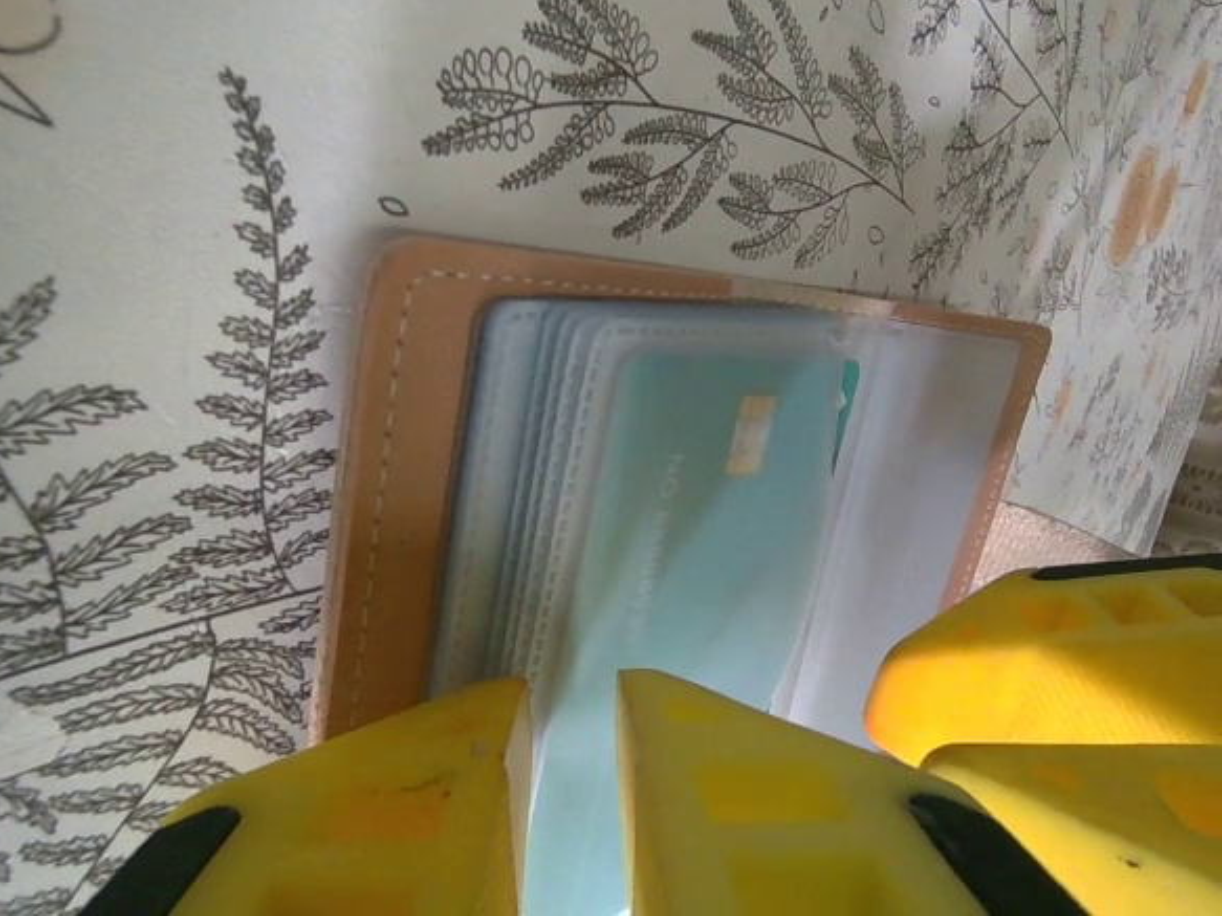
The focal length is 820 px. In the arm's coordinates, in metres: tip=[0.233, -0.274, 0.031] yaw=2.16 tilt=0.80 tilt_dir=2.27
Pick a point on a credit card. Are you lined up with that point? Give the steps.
Credit card: pixel (699, 518)
Where the gripper would land if lowered straight down: (556, 701)
Error right in the picture ≈ 0.024 m
Error up in the picture ≈ 0.015 m
Picture right, in the arm's axes = (cos(yaw), sin(yaw)) = (cos(2.16), sin(2.16)) = (-0.556, 0.831)
Picture up, in the arm's axes = (-sin(yaw), cos(yaw)) = (-0.831, -0.556)
Move = error right × picture right + error up × picture up = 0.024 × (-0.556, 0.831) + 0.015 × (-0.831, -0.556) = (-0.026, 0.012) m
Goal = tip + move = (0.233, -0.274) + (-0.026, 0.012) = (0.207, -0.262) m
Length of the move = √((-0.026)² + 0.012²) = 0.029 m
Lined up (within 0.02 m)? 0.029 ≥ 0.02, so no
